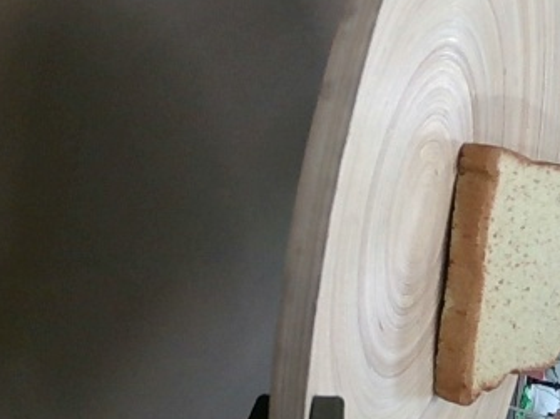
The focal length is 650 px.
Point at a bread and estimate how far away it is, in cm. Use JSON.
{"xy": [525, 214], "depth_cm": 28.9}
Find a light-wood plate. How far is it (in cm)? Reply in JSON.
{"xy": [452, 52], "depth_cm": 23.6}
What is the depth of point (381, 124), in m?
0.199
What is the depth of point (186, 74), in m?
0.277
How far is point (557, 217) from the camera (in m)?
0.312
